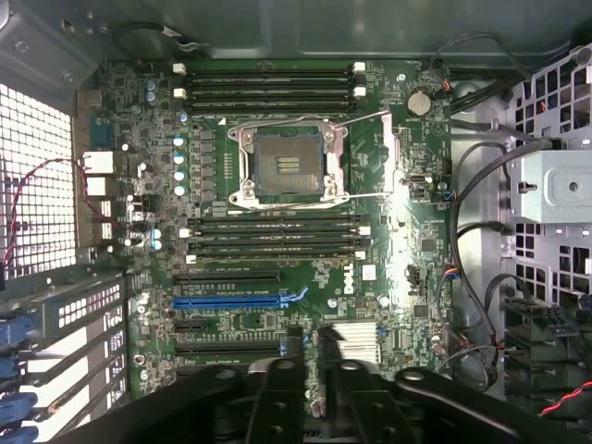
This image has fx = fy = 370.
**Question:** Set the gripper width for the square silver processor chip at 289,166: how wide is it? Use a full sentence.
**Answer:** The width of the square silver processor chip at 289,166 is 59 mm.

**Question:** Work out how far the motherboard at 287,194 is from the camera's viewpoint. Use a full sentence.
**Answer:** The motherboard at 287,194 has a depth from the camera of 312 mm.

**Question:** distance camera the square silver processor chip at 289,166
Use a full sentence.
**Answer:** Relative to the camera, the square silver processor chip at 289,166 sits at a depth of 311 mm.

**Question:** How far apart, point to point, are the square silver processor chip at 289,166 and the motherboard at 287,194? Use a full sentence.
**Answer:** The square silver processor chip at 289,166 and the motherboard at 287,194 are 24 mm apart.

